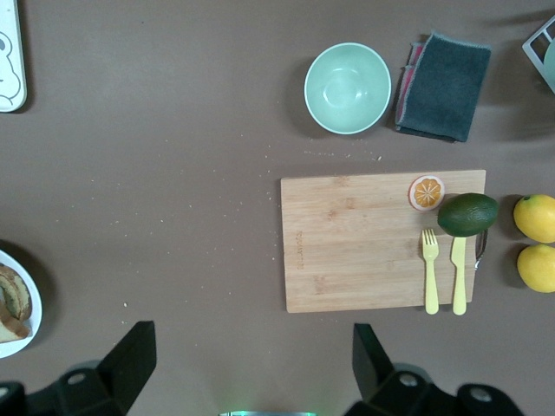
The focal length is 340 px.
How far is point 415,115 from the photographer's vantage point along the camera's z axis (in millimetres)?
501

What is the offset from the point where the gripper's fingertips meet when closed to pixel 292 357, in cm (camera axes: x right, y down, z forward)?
(3.5, 21.9, 46.4)

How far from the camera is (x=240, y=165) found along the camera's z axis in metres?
0.538

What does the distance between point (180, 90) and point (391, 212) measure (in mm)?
383

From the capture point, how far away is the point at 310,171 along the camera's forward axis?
1.777 ft

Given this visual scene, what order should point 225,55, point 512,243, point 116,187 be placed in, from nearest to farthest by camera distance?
point 225,55, point 116,187, point 512,243

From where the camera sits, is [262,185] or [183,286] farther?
[183,286]

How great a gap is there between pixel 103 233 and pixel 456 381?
2.336ft

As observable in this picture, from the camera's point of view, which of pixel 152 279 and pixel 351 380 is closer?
pixel 152 279

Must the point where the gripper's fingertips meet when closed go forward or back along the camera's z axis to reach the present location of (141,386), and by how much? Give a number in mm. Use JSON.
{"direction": "back", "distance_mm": 28}

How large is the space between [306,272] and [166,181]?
276 mm

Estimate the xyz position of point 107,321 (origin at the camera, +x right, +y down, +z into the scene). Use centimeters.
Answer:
(-31.3, 20.3, 60.3)

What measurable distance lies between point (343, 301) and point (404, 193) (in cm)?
21.1

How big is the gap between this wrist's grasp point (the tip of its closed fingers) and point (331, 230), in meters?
0.402

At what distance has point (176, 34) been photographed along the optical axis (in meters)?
0.489

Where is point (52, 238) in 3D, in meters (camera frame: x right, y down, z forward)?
(-0.385, 0.050, 0.563)

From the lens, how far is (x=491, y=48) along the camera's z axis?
0.500m

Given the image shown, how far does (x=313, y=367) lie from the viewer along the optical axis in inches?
24.98

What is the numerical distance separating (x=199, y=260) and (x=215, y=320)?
0.119 m

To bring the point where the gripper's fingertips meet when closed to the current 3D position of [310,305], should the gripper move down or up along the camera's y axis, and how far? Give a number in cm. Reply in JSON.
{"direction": "down", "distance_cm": 10.9}

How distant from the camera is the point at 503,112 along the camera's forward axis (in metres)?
0.524

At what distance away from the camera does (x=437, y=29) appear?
1.619 feet

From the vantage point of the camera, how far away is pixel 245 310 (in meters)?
0.602

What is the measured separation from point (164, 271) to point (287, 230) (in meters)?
0.227

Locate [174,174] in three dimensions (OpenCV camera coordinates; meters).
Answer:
(-0.169, -0.056, 0.539)

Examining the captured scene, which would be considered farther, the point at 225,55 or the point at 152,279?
the point at 152,279

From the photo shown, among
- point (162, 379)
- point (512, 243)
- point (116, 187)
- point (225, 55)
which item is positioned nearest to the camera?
point (225, 55)
